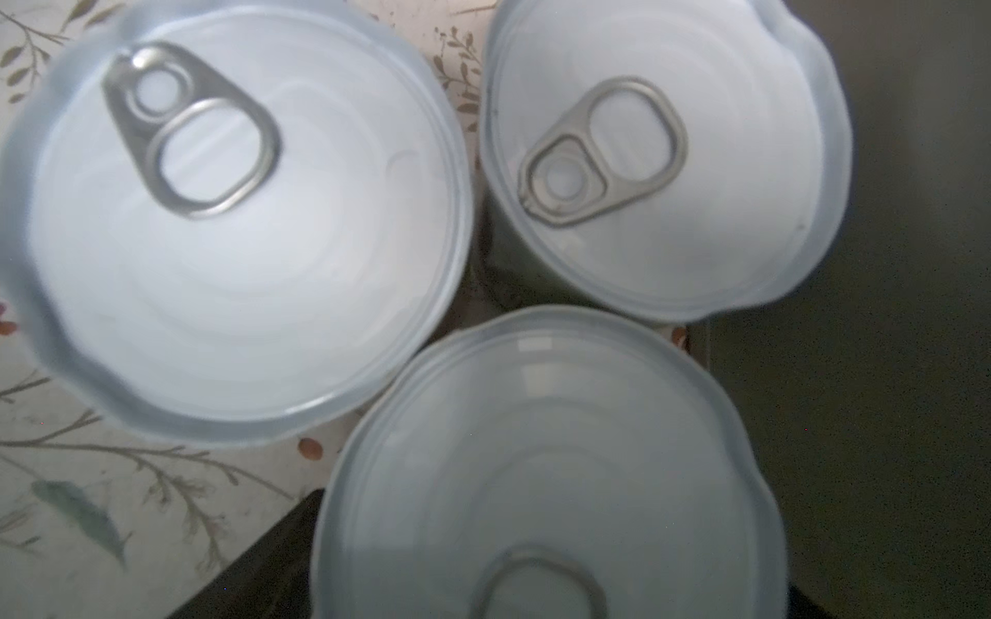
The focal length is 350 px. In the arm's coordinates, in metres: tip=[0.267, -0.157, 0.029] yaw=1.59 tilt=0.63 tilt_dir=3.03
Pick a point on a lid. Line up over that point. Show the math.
Lid: pixel (545, 482)
Where the gripper would land: (493, 511)
Error right in the picture ~ 0.004 m
Error up in the picture ~ 0.018 m
Picture right, in the arm's axes = (cos(yaw), sin(yaw)) = (cos(1.59), sin(1.59)) = (-0.019, 1.000)
Picture up, in the arm's axes = (-sin(yaw), cos(yaw)) = (-1.000, -0.019)
Move = error right * picture right + error up * picture up = 0.004 * (-0.019, 1.000) + 0.018 * (-1.000, -0.019) = (-0.018, 0.004) m
Goal = tip + move = (0.267, -0.157) + (-0.018, 0.004) = (0.249, -0.153) m
Length of the move = sqrt((-0.018)**2 + 0.004**2) = 0.018 m
Lined up before moving (within 0.02 m)? 0.018 < 0.02, so yes
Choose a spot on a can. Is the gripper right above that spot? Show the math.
Can: pixel (235, 170)
Where the gripper would land: (493, 511)
Error right in the picture ~ -0.049 m
Error up in the picture ~ 0.067 m
Picture right, in the arm's axes = (cos(yaw), sin(yaw)) = (cos(1.59), sin(1.59)) = (-0.019, 1.000)
Picture up, in the arm's axes = (-sin(yaw), cos(yaw)) = (-1.000, -0.019)
Move = error right * picture right + error up * picture up = -0.049 * (-0.019, 1.000) + 0.067 * (-1.000, -0.019) = (-0.066, -0.050) m
Goal = tip + move = (0.267, -0.157) + (-0.066, -0.050) = (0.201, -0.207) m
Length of the move = sqrt((-0.066)**2 + (-0.050)**2) = 0.083 m
Lined up (within 0.02 m)? 0.083 >= 0.02, so no
